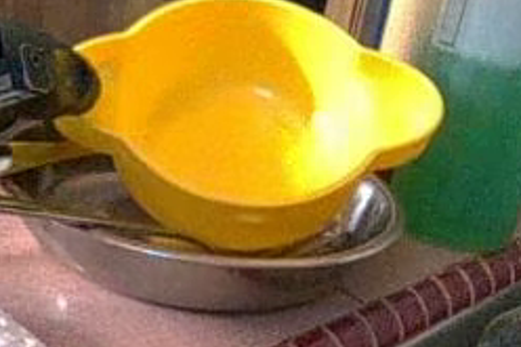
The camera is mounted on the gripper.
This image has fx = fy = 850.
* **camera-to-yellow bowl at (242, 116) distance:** 349 mm
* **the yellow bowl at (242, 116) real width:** 111 mm
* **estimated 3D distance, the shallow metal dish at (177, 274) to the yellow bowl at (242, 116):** 97 mm
